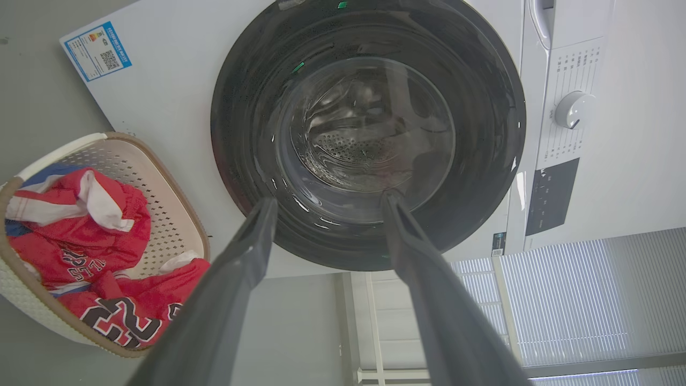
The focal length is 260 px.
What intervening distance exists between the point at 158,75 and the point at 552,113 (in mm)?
644

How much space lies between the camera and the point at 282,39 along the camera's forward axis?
1.161ft

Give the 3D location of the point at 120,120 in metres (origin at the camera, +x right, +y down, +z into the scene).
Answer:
(-0.408, -0.122, 0.476)

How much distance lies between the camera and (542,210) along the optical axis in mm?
505

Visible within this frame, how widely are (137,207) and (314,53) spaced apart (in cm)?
37.7

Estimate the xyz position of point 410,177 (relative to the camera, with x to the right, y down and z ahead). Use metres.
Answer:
(0.133, -0.016, 0.499)

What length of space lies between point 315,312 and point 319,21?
4.657 ft

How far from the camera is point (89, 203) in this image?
1.163 ft

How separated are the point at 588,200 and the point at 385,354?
6.137 feet

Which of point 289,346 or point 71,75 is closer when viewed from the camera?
point 71,75

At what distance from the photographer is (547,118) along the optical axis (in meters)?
0.411

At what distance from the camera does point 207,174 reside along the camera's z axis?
517mm

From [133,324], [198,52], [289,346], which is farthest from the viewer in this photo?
[289,346]

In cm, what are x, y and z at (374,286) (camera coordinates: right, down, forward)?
(27.2, 80.3, 209.1)

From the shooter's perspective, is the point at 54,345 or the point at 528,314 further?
the point at 528,314

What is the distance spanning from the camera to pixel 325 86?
44.1 cm

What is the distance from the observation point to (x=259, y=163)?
46.0 cm

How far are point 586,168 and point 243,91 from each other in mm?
606

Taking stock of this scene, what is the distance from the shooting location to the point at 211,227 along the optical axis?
596mm

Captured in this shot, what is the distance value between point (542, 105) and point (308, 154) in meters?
0.405

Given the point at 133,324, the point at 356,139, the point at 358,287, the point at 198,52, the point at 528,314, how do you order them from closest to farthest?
1. the point at 133,324
2. the point at 198,52
3. the point at 356,139
4. the point at 528,314
5. the point at 358,287

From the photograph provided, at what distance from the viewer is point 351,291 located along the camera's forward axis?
2.085 m

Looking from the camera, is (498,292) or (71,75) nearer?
(71,75)
